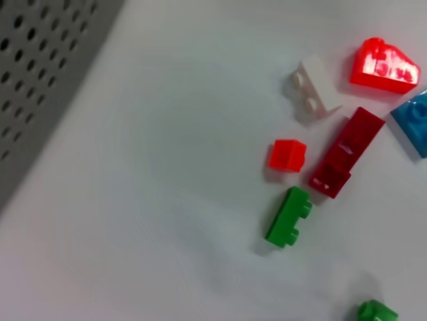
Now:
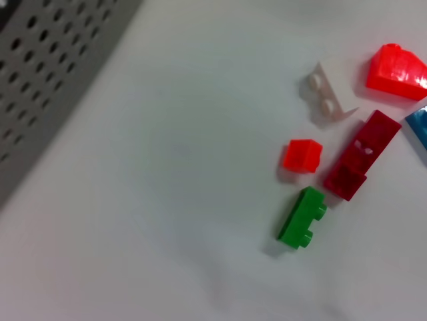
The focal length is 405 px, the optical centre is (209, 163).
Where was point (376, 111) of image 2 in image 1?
[359, 108]
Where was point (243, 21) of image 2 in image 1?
[225, 20]
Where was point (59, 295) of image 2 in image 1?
[56, 299]
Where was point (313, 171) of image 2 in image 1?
[298, 171]
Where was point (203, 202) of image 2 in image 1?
[191, 204]
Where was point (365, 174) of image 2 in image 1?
[350, 172]
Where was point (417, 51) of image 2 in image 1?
[401, 43]
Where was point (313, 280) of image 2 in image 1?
[301, 277]
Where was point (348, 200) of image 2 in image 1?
[333, 197]
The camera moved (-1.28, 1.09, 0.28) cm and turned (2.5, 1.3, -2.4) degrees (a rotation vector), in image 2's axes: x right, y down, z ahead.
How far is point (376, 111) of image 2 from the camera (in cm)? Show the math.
Same point in image 1: (359, 108)
Lens distortion: small
Corrected for the turn = (359, 108) rotated by (-2.5, -1.3, 2.4) degrees = (350, 132)
Parallax in x = 350 − 376 = -26 px
Pixels from centre = 350 − 209 = 141 px
Depth = (focal length × move right − pixels from centre × move ahead) / parallax = (405 × (-1.28) − 141 × 0.28) / (-26) = (-518.4 − 39.48) / (-26) = -557.88 / (-26) = 21.5 cm
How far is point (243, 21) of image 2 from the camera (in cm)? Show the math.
Same point in image 1: (225, 20)
Lens distortion: small
Corrected for the turn = (225, 20) rotated by (-2.5, -1.3, 2.4) degrees = (221, 40)
Parallax in x = 221 − 243 = -22 px
Pixels from centre = 221 − 209 = 12 px
Depth = (focal length × move right − pixels from centre × move ahead) / parallax = (405 × (-1.28) − 12 × 0.28) / (-22) = (-518.4 − 3.36) / (-22) = -521.76 / (-22) = 23.7 cm
